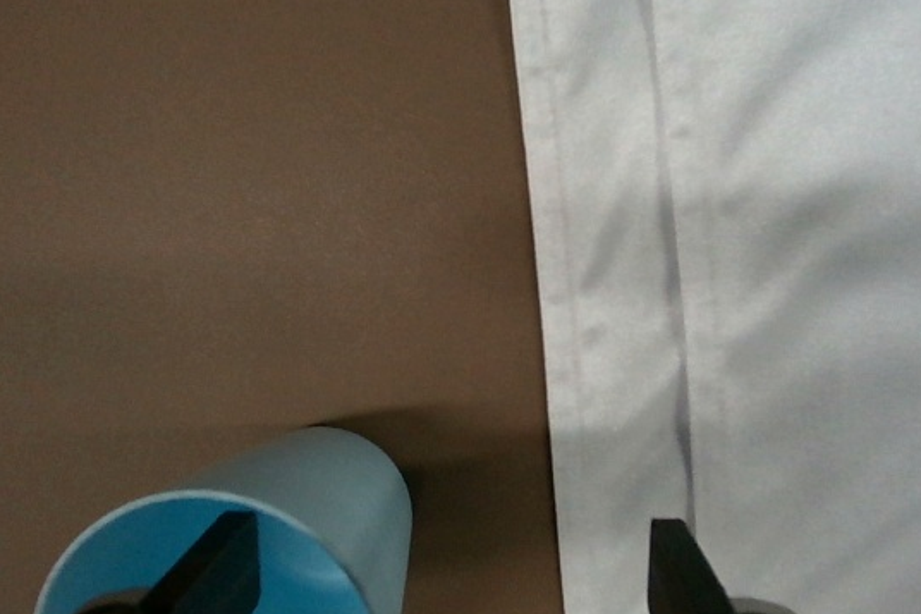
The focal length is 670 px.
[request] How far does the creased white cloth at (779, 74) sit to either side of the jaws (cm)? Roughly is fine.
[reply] right 9
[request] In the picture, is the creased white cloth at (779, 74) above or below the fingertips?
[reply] above
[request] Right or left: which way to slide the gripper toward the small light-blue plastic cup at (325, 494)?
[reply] left
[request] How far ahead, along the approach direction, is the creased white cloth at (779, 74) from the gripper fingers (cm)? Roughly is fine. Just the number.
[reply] 4
